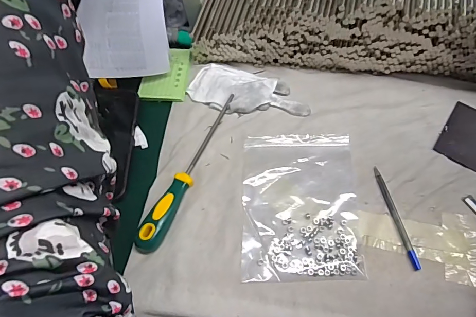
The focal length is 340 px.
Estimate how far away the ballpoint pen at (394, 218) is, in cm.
43.5
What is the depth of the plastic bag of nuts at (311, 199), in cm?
44.4
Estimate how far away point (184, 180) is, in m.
0.437
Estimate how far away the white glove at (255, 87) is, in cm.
51.0
